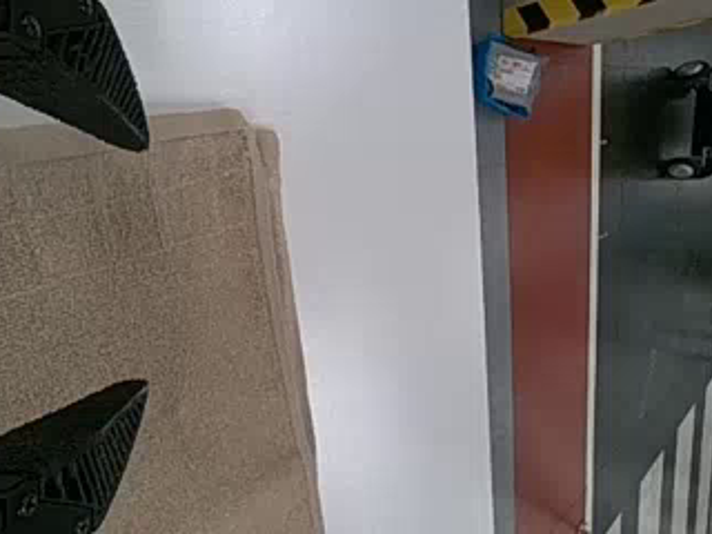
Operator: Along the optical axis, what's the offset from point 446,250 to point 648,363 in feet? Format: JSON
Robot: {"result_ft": 10.9}
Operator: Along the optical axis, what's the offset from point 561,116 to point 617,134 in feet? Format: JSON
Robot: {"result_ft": 1.7}
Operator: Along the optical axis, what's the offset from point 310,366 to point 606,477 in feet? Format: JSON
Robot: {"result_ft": 9.9}
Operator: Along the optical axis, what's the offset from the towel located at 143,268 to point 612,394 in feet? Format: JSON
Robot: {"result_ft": 10.0}
